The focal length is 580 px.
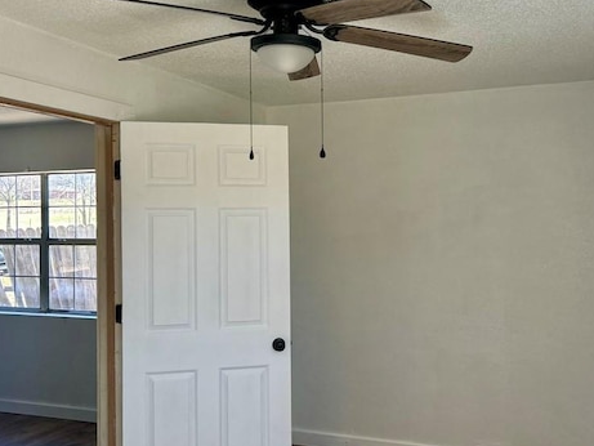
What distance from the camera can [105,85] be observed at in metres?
2.92

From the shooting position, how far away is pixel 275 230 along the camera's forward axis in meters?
3.11

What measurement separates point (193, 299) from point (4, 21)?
1487 millimetres

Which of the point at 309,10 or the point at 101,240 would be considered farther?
the point at 101,240

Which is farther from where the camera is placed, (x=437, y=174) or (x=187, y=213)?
(x=437, y=174)

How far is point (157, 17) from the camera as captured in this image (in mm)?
2380

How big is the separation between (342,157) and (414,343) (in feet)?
4.44

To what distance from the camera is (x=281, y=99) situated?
4.04m

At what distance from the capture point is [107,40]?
2.70 meters

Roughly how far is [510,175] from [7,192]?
4211mm

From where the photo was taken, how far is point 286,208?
3129 mm

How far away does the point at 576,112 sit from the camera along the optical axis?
3.39 m

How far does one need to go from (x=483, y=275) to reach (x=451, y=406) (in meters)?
0.88

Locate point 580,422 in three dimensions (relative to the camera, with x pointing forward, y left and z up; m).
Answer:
(3.38, -1.69, -1.19)

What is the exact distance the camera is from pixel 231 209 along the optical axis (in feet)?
10.0

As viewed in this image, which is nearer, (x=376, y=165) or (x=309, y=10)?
(x=309, y=10)

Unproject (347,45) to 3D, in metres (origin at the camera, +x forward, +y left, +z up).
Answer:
(2.74, -0.24, 0.84)

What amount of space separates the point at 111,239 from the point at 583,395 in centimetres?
283

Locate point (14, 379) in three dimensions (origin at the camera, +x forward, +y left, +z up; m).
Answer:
(5.10, 2.37, -1.32)

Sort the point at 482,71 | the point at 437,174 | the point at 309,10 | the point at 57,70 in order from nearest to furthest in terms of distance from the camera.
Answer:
the point at 309,10 → the point at 57,70 → the point at 482,71 → the point at 437,174

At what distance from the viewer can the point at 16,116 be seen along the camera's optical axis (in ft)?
15.4

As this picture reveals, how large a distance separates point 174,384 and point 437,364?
1.72 m

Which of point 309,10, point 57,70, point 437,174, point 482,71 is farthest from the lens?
point 437,174
